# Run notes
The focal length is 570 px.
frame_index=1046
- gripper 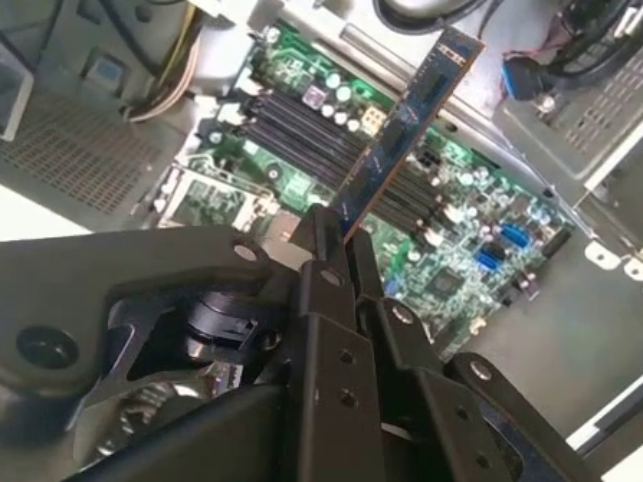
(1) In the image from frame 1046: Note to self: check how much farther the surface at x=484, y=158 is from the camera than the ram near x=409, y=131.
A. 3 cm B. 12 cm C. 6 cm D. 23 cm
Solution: D
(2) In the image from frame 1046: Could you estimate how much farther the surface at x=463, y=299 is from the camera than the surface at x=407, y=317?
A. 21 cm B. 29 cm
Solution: B
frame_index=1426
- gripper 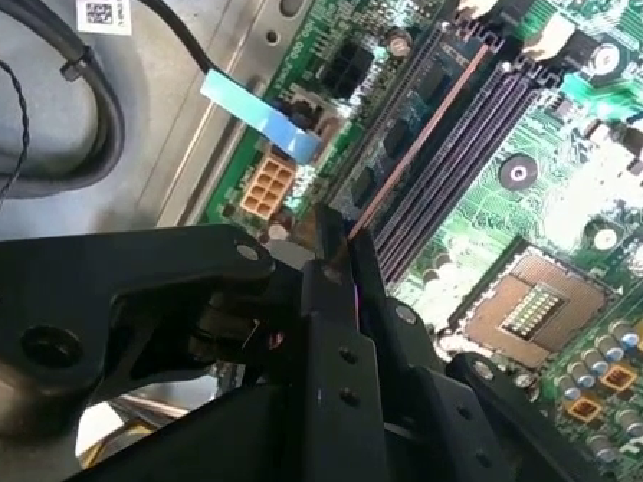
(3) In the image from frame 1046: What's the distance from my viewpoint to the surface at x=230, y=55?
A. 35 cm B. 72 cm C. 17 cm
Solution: A
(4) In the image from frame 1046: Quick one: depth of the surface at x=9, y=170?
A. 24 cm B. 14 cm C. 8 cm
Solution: A
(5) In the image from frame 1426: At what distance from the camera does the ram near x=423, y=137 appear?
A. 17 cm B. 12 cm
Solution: A
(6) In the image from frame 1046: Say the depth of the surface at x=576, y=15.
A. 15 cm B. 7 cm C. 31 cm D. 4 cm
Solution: C
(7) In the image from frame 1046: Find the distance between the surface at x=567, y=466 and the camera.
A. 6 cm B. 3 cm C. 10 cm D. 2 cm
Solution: C
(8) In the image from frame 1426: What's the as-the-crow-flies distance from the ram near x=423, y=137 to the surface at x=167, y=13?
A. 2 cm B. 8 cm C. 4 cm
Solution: B
